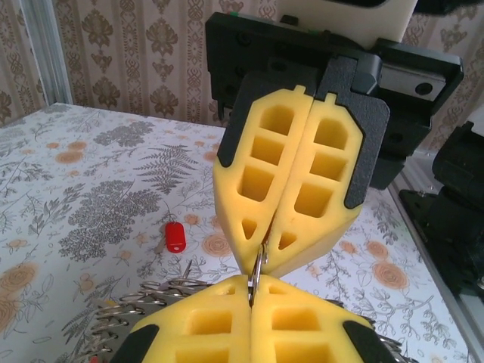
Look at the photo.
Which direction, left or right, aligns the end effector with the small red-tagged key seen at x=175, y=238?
Left, judging by the image.
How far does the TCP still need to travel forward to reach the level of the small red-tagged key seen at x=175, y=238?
21.1 centimeters forward.
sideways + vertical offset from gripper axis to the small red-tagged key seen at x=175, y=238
Shift 8.3 centimeters left and 13.8 centimeters down.
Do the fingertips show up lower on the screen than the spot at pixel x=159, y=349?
No.
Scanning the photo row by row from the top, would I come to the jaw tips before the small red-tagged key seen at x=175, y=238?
No.
